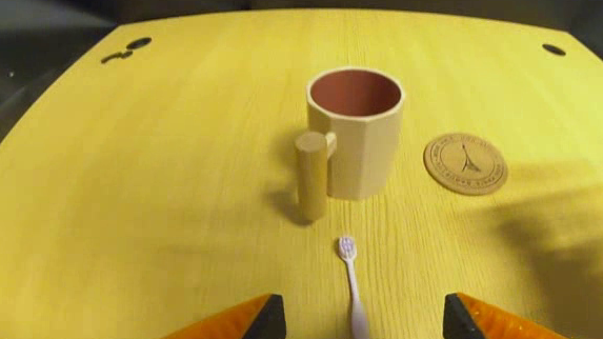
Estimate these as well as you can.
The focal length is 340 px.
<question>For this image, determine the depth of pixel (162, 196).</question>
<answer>32.1 cm, roughly.</answer>
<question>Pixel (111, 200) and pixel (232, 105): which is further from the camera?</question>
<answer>That's pixel (232, 105).</answer>
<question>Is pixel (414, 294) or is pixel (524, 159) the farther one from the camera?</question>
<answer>Pixel (524, 159) is the more distant one.</answer>
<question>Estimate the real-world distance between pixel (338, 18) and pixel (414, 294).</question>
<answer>My estimate is 55.8 cm.</answer>
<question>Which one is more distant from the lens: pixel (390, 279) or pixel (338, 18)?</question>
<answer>Pixel (338, 18), it's more distant.</answer>
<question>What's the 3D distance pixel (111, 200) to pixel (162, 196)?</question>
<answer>It comes to 6.6 cm.</answer>
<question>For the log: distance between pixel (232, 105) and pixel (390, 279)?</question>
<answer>Best guess: 29.6 cm.</answer>
